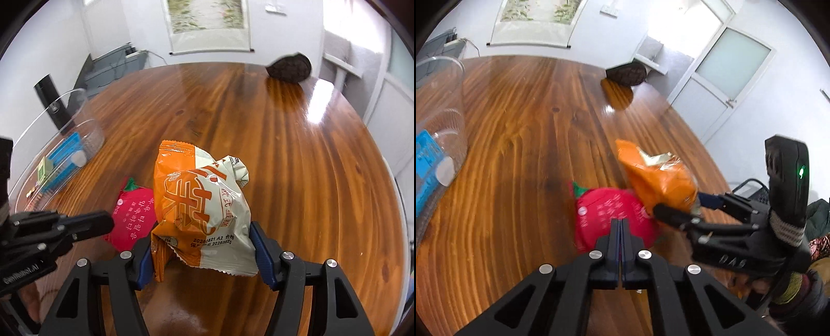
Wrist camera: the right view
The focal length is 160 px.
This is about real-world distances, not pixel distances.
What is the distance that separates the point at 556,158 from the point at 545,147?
0.024 metres

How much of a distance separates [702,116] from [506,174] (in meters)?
1.899

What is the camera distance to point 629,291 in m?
0.131

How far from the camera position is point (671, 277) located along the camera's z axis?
0.060 meters

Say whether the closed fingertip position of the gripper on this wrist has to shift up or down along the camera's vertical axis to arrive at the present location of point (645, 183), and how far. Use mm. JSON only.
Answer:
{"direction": "up", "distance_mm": 31}

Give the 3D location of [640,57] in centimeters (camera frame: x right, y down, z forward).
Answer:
(30.8, -181.5, 182.7)

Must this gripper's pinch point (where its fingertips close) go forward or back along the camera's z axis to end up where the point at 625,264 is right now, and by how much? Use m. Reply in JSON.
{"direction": "back", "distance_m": 0.056}

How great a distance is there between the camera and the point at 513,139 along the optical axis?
173 mm

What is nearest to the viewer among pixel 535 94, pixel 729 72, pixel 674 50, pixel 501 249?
pixel 501 249

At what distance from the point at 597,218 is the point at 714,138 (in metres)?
1.738

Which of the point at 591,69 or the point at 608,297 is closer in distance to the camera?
the point at 608,297

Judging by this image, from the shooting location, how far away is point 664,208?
142 mm

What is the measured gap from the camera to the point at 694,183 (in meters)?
0.149

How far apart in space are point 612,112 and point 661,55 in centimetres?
257.9

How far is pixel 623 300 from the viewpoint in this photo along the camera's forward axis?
0.404ft

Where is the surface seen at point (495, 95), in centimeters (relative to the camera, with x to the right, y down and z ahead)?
(-24.0, -16.4, 20.3)

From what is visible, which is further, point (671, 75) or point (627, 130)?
point (671, 75)

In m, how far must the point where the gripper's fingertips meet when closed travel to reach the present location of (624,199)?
0.030

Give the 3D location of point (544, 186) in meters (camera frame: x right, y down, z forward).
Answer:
(-0.082, 0.006, 0.161)

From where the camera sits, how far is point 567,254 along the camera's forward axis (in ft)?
0.429

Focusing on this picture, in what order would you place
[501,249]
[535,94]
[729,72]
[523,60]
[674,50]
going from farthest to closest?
[674,50], [729,72], [523,60], [535,94], [501,249]

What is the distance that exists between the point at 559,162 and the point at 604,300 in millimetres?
163

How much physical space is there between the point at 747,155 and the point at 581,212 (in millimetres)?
1624

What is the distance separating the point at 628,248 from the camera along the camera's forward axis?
0.283 feet

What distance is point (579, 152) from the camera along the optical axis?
0.212 meters

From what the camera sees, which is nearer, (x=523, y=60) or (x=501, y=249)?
(x=501, y=249)

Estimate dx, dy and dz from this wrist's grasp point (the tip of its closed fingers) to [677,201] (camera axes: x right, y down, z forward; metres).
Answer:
(0.054, -0.016, 0.010)
